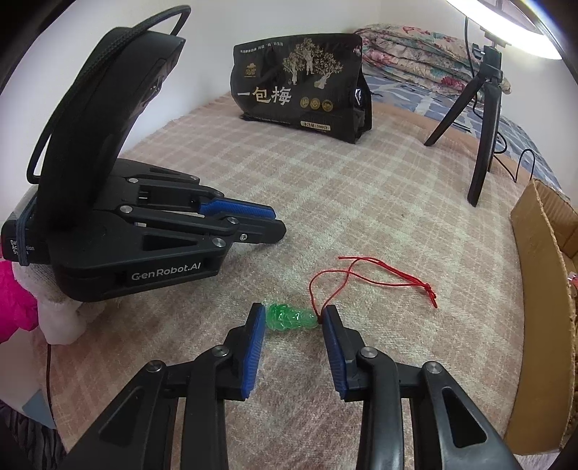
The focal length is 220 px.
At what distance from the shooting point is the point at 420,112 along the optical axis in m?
0.41

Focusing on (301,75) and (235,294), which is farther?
(301,75)

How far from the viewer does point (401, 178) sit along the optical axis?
8.21 inches

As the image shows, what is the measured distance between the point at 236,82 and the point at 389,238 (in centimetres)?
35.6

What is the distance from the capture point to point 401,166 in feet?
0.73

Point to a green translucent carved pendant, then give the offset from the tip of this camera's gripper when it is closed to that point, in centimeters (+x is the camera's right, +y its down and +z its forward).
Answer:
[289,317], offset (-0.2, 0.3, 0.0)

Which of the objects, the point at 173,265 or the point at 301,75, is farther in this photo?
the point at 301,75

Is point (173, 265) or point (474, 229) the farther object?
point (474, 229)

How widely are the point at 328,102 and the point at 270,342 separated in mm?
276

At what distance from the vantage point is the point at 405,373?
66 mm

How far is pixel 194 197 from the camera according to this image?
138 mm

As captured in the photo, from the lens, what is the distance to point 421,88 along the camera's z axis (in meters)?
0.62

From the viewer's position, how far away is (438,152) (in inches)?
9.77

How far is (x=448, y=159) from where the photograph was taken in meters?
0.24

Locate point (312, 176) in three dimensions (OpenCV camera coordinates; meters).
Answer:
(0.022, -0.075, 0.217)

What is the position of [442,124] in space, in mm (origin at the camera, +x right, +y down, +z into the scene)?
(220, -183, 227)

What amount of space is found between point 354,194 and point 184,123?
414 mm

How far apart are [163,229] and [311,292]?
0.312 feet
